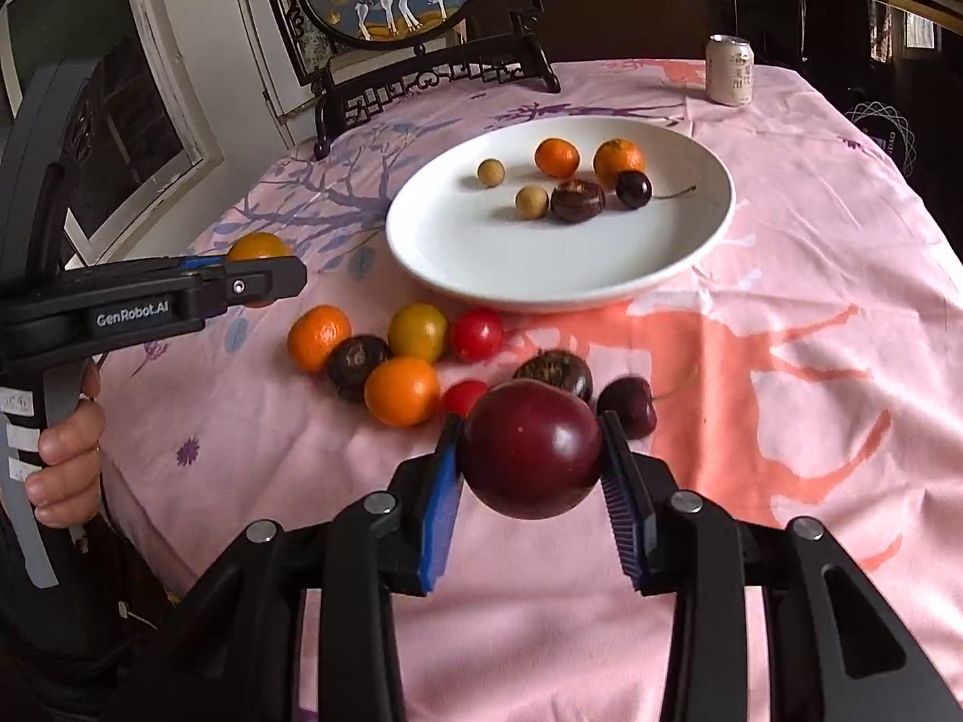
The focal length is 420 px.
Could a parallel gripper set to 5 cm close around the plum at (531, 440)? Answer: Yes.
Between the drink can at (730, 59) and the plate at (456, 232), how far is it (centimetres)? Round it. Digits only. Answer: 40
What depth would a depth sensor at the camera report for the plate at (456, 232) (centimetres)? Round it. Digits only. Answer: 31
